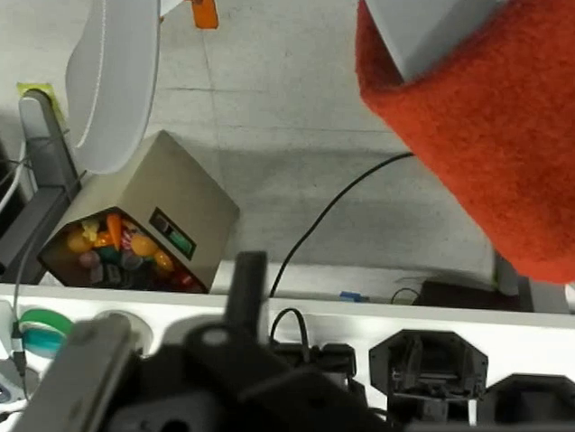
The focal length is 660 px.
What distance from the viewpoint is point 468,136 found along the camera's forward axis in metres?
0.25

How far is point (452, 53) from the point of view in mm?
245

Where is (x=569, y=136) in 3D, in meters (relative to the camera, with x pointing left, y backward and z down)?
(-0.112, -0.260, -0.032)

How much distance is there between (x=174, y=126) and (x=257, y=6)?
0.35 meters

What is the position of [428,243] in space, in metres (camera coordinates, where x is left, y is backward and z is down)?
(-0.332, -1.545, 0.065)

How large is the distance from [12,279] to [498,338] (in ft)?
3.22

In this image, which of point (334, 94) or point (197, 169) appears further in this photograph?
point (197, 169)

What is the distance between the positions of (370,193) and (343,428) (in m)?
1.43

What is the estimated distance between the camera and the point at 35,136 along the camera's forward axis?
60.02 inches

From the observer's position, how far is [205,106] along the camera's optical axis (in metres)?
1.45

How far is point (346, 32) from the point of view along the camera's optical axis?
1.28 meters

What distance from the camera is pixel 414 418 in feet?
2.46

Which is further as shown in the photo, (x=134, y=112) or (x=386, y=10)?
(x=134, y=112)

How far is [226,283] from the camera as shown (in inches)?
68.21

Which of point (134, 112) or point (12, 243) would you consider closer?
point (134, 112)

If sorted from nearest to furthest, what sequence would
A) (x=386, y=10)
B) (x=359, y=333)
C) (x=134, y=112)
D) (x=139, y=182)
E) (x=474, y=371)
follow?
(x=386, y=10) → (x=134, y=112) → (x=474, y=371) → (x=359, y=333) → (x=139, y=182)

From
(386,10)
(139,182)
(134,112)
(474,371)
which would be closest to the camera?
(386,10)

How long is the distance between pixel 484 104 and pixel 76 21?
1.29 m

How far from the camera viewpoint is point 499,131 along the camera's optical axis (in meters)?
0.25

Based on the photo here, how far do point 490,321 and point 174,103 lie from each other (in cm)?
90.4

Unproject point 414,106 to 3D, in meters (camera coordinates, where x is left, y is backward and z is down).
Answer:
(-0.047, -0.243, -0.041)

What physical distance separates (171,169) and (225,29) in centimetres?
32.7

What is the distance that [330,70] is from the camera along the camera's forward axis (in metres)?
1.34
